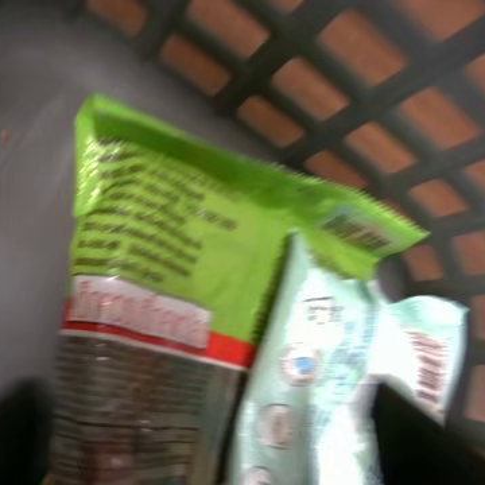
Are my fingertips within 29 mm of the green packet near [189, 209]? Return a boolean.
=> False
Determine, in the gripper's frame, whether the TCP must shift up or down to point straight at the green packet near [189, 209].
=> Up
